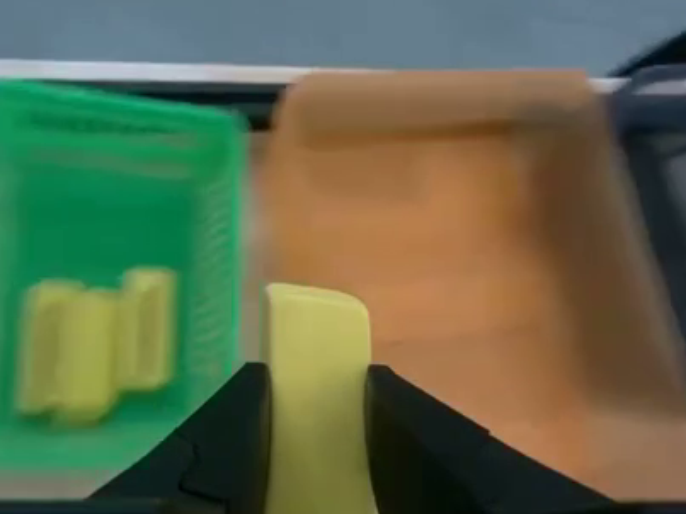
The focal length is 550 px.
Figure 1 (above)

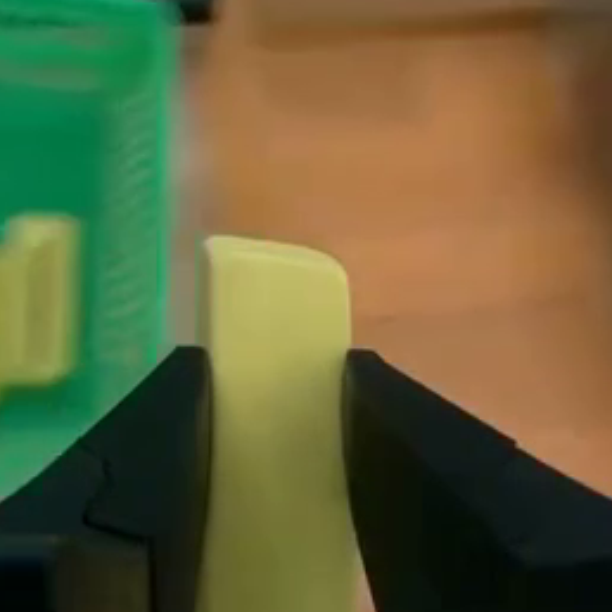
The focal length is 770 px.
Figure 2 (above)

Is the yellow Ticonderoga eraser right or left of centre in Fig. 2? left
